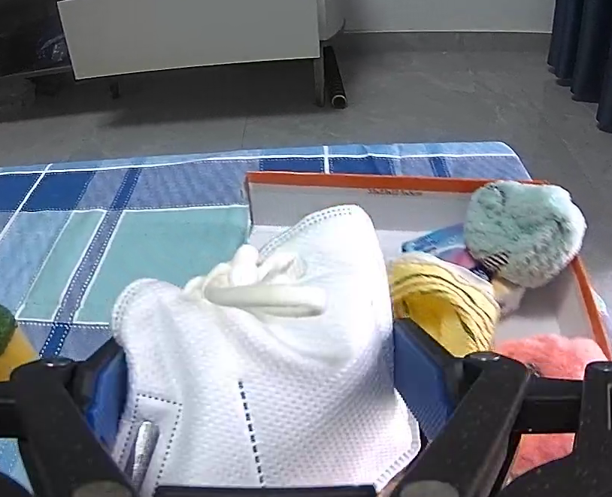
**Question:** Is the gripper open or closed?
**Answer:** Partly open, around a face mask

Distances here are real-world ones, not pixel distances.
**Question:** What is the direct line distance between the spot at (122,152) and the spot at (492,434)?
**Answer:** 1356 millimeters.

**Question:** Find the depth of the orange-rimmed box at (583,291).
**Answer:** 310 millimeters.

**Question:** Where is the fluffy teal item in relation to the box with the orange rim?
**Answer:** The fluffy teal item is in the box, near its back right corner.

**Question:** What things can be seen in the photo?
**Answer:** A white face mask, a box with an orange rim holding fluffy and yellow items, a blue checked cloth, a white piece of furniture and a dark curtain are in view.

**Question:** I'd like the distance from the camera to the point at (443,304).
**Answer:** 265 millimeters.

